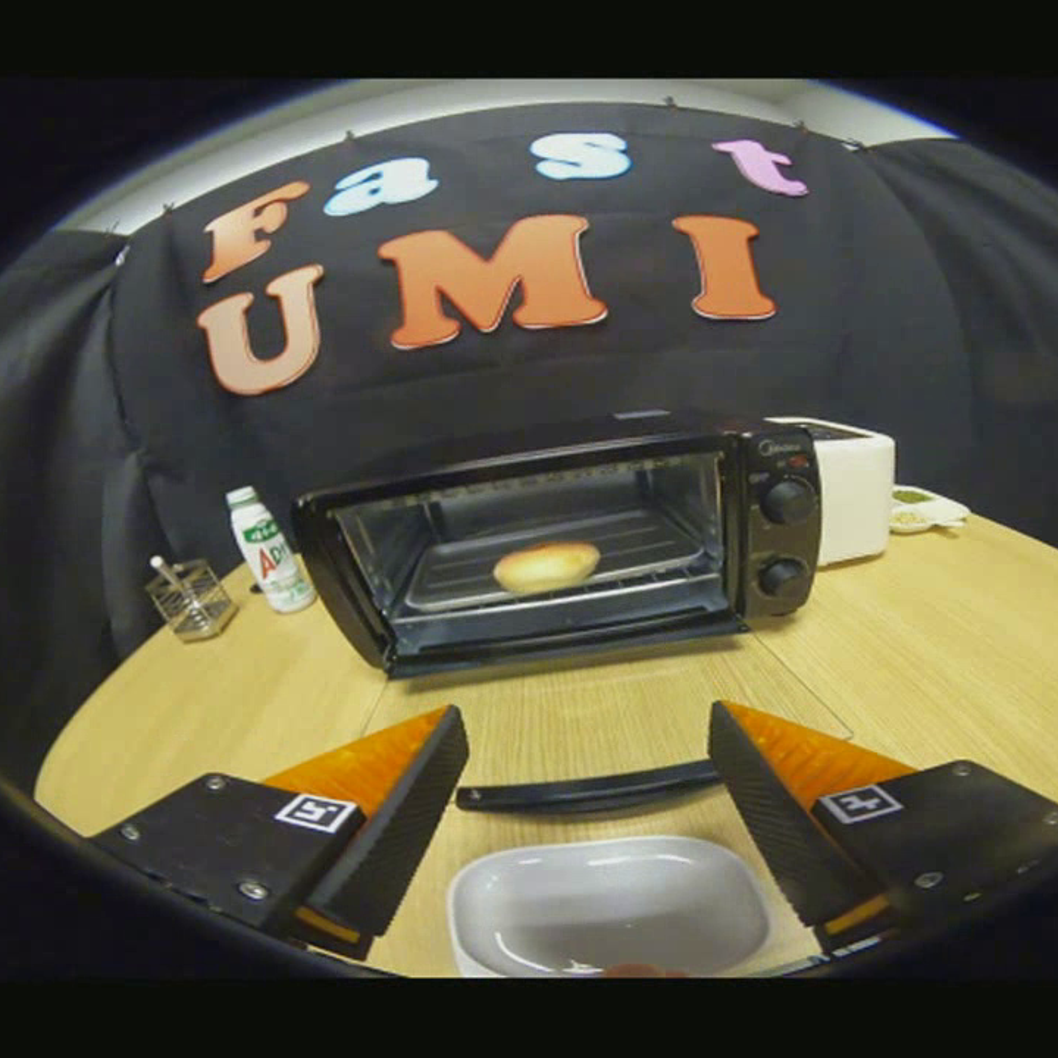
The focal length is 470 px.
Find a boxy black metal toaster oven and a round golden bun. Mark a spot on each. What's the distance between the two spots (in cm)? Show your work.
Boxy black metal toaster oven: pixel (653, 504), depth: about 50.0 cm
Round golden bun: pixel (554, 563), depth: about 32.9 cm
Difference across the image: about 11.2 cm
Depth difference = 50.0 - 32.9 = 17.1 cm
Straight-line distance = sqrt(difference across the image^2 + depth difference^2) = sqrt(11.2^2 + 17.1^2) = 20.4 cm
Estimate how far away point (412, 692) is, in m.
0.331
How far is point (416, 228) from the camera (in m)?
0.590
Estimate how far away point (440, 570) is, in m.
0.399
